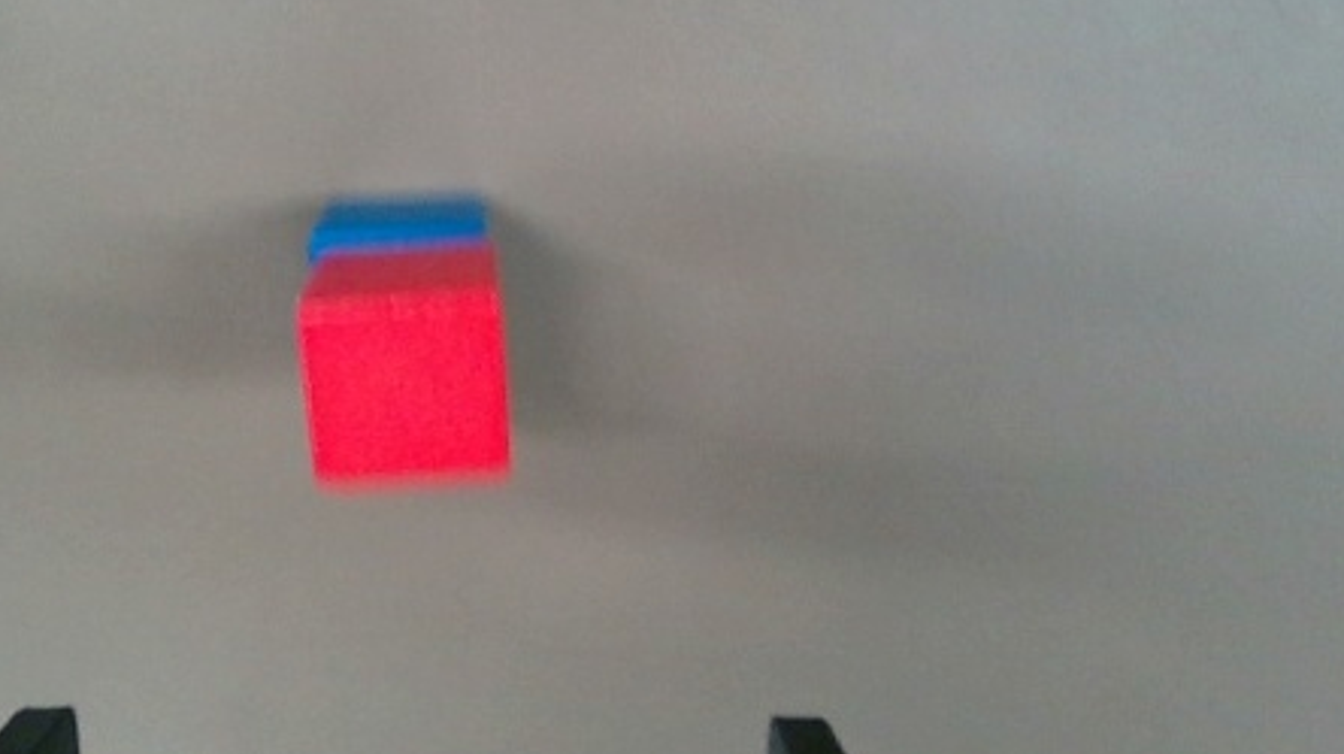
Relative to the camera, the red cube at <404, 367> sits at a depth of 0.286 m.
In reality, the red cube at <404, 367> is 0.049 m wide.
